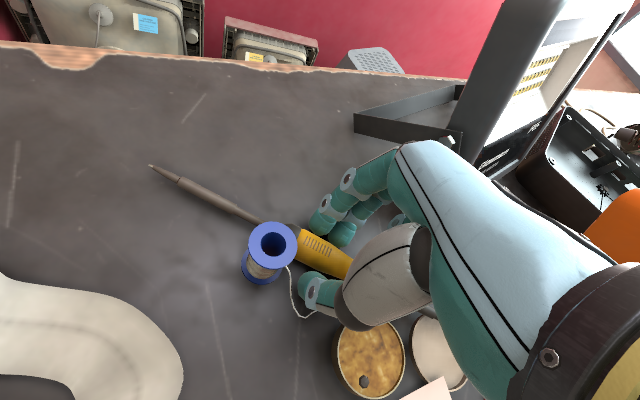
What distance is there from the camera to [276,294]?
0.603 feet

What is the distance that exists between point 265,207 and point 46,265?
0.393ft

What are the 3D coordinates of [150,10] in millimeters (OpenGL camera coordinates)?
(-466, 521, -809)

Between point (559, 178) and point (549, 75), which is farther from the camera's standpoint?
point (559, 178)

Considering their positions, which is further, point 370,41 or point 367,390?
point 370,41

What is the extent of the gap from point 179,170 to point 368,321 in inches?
6.10

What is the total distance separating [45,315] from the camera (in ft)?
0.46

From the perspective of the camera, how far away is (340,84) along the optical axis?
0.29m

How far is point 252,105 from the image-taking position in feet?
0.80

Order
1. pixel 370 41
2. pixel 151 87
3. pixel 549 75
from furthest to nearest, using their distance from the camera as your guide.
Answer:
pixel 370 41, pixel 549 75, pixel 151 87

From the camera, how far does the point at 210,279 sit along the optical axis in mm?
174

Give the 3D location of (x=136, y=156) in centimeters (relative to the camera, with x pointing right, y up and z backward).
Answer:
(-11.9, 2.8, -19.1)

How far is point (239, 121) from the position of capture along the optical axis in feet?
0.76

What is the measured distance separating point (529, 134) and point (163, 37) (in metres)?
0.98

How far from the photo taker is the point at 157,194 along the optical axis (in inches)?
7.29

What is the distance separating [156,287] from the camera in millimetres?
163

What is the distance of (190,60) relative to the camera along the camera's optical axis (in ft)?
0.79

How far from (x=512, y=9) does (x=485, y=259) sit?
14.8cm

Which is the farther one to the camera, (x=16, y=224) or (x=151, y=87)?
(x=151, y=87)

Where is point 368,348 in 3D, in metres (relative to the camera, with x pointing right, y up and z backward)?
(0.030, -0.091, -0.180)

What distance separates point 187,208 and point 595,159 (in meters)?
0.54

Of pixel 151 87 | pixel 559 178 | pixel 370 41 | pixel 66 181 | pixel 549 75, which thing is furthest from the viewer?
pixel 370 41

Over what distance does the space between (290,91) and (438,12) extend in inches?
54.01
